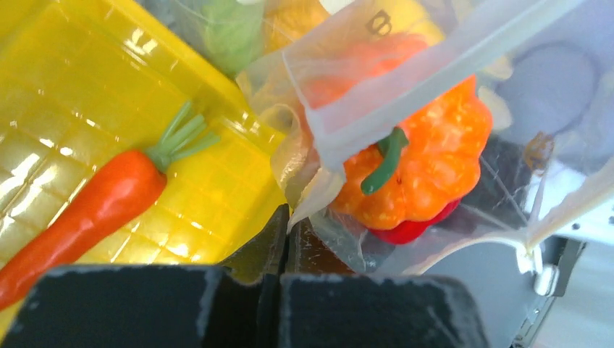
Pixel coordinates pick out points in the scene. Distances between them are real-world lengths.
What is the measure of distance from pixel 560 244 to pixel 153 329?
79.2 centimetres

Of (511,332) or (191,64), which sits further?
(511,332)

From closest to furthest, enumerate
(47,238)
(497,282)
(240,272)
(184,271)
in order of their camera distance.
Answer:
(184,271) → (240,272) → (47,238) → (497,282)

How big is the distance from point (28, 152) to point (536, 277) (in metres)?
0.76

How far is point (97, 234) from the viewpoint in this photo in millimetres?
210

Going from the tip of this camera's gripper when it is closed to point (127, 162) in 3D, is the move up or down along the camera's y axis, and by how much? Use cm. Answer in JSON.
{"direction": "up", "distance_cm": 2.7}

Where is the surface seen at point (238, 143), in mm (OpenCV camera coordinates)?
(-61, -29, 283)

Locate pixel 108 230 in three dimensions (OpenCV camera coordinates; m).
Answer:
(-0.136, 0.037, 0.213)

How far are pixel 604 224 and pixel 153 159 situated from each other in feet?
1.12

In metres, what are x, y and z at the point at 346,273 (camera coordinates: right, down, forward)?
(0.010, 0.024, 0.075)

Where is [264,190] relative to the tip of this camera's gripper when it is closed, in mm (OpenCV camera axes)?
(-34, -4, 151)

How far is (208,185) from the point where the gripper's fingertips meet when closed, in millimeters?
149

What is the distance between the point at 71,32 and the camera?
216mm

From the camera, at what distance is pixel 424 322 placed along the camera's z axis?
0.100 feet

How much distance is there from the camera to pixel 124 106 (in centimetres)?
23.7

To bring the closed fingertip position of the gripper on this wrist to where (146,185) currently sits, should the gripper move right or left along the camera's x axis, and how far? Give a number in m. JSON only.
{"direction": "left", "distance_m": 0.104}

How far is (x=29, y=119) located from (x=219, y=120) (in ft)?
0.42

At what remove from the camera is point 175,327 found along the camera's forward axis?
0.099 feet

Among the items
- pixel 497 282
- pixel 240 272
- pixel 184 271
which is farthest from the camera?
pixel 497 282

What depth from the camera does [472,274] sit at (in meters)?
0.48

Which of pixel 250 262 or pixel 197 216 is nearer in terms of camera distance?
pixel 250 262

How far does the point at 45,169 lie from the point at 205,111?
0.389 ft

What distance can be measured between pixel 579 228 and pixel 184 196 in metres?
0.32

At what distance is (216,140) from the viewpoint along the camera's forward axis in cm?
25.2

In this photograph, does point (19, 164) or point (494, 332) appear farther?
point (494, 332)

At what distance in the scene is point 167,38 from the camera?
0.19 metres

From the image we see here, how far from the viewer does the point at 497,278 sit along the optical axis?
518 mm
